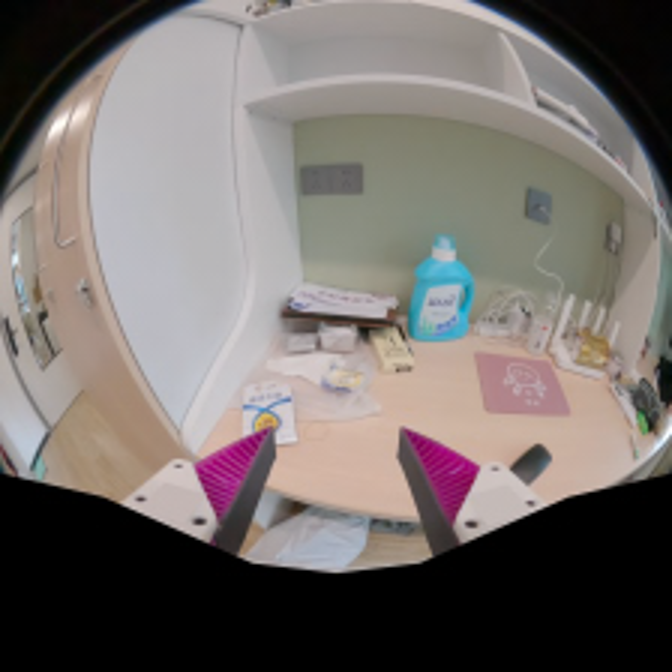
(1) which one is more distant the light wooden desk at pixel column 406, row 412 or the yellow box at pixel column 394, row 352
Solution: The yellow box
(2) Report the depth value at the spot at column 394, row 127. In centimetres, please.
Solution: About 51.2 centimetres
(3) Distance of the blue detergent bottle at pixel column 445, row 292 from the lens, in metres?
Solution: About 0.599 metres
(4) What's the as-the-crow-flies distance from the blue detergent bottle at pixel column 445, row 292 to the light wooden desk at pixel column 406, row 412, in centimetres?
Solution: About 30.8 centimetres
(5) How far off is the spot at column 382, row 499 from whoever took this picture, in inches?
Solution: About 13.3 inches
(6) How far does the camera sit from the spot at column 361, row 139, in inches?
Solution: About 21.7 inches
